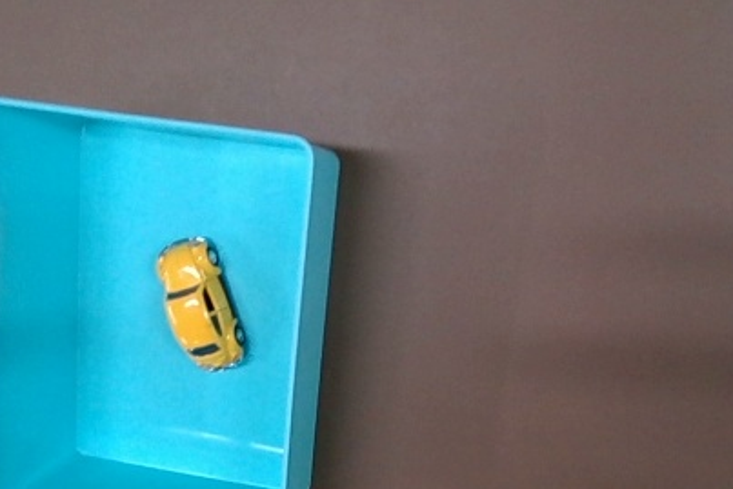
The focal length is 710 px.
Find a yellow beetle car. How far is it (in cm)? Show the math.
Position in the image: (202, 317)
Opposite edges: (178, 241), (220, 370)
Span in the image = √((220 - 178)² + (370 - 241)²) = 136 px
True span ≈ 11.2 cm
Depth = focal length × true span / span in the image = 710 × 11.2 / 136 = 58.5 cm
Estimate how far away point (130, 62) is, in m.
0.57
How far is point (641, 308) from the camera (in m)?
0.56
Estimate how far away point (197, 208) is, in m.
0.59
